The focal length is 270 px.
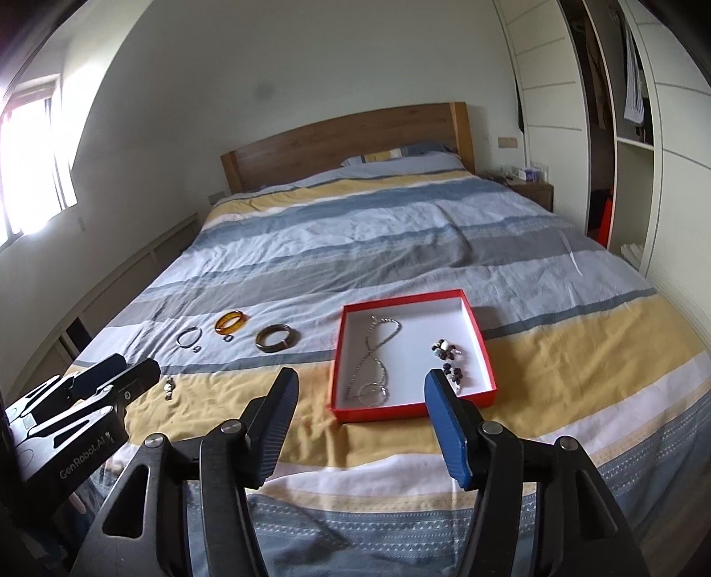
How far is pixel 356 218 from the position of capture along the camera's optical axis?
1007 mm

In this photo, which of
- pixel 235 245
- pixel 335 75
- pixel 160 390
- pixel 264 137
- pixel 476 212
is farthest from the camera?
pixel 264 137

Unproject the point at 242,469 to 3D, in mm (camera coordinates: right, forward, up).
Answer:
(-33, 62, -52)

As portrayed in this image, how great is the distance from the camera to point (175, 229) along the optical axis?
182.9 cm

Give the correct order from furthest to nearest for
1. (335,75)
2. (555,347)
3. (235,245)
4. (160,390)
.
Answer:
(335,75)
(235,245)
(160,390)
(555,347)

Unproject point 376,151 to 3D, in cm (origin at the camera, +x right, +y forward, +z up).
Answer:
(14.3, 175.4, 96.3)

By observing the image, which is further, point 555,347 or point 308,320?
point 308,320

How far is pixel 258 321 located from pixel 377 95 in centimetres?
181.1

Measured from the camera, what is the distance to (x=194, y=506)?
211 mm

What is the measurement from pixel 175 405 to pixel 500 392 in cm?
51.9

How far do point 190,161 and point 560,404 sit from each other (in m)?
2.61

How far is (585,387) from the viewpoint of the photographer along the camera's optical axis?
250mm

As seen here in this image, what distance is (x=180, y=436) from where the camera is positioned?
0.31m

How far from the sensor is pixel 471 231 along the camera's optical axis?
2.321 ft

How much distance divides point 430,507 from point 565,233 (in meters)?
0.73

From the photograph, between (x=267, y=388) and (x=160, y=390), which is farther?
(x=160, y=390)

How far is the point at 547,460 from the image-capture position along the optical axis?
2.31 inches

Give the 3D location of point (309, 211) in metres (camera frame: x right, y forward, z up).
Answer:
(-0.218, 1.266, 0.368)

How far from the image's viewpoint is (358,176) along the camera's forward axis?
5.104ft

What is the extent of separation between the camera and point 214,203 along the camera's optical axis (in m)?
2.06

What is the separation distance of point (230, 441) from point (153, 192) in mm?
2245

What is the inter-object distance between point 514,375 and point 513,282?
0.22 meters

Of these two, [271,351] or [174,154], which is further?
[174,154]
